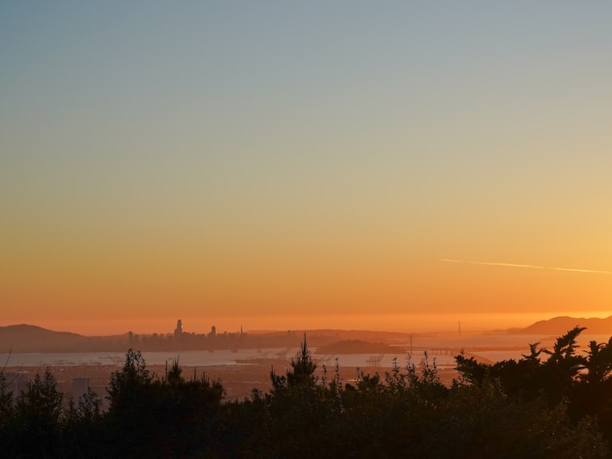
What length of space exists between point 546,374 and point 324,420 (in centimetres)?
1230

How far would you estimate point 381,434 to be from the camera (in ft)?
55.1

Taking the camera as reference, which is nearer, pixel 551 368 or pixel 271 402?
pixel 271 402

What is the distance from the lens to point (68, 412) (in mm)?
21276

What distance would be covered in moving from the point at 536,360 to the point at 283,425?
13125 mm

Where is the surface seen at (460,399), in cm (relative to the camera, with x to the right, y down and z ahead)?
(371, 410, 1773)

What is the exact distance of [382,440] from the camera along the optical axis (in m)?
16.9

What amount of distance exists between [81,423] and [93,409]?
1.54 meters

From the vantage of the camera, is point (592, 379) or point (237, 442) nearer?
point (237, 442)

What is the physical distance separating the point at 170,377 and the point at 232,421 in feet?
21.0

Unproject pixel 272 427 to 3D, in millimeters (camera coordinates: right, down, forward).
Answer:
(-807, 4792, 17925)

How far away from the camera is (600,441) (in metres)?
18.7

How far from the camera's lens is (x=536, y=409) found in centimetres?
1789

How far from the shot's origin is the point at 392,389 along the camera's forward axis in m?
19.5

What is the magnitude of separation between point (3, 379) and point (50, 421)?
3.03 meters

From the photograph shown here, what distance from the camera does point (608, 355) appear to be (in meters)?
29.3

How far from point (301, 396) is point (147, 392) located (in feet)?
15.0

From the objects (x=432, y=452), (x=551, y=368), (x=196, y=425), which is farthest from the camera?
(x=551, y=368)

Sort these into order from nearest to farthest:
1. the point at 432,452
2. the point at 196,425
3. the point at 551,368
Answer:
the point at 432,452, the point at 196,425, the point at 551,368

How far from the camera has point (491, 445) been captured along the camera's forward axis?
15.8 meters

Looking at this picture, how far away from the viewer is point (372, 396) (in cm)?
1872

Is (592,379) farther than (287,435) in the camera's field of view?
Yes

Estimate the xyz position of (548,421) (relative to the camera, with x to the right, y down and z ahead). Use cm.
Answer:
(575, 456, 1742)
